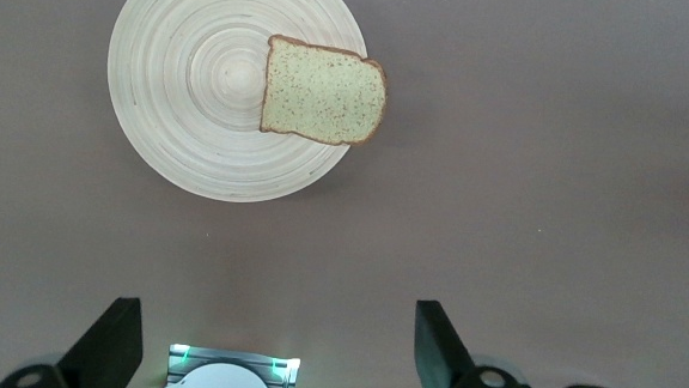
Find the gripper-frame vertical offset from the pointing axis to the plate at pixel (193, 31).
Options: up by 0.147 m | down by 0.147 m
up by 0.147 m
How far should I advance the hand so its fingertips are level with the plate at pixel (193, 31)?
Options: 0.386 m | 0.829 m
0.386 m
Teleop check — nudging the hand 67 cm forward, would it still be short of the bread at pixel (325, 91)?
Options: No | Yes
No
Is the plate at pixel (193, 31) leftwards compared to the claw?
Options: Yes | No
Yes
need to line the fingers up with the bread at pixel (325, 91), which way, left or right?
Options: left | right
right
